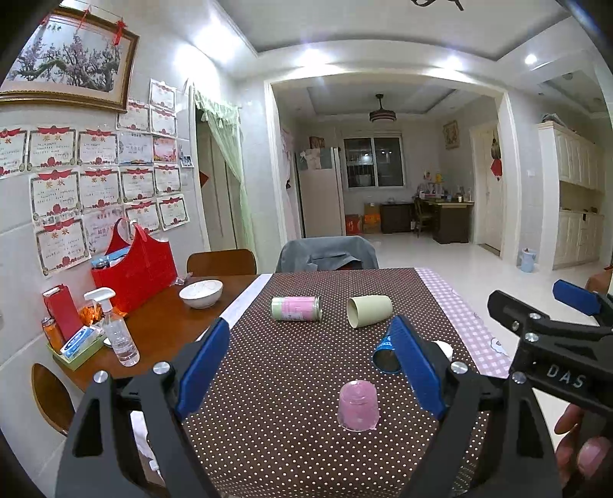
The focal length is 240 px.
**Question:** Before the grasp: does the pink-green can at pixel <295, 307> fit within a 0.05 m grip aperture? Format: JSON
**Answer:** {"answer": false}

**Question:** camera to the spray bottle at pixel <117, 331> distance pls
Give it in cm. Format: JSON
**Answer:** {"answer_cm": 42.4}

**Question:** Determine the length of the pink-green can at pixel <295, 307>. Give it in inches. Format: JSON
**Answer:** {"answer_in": 5.2}

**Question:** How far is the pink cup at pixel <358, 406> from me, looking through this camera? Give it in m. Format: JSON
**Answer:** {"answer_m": 0.277}

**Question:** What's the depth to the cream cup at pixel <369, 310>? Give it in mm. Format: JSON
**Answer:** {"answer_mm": 549}

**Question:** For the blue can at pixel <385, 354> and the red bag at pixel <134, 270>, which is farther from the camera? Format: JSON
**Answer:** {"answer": "red bag"}

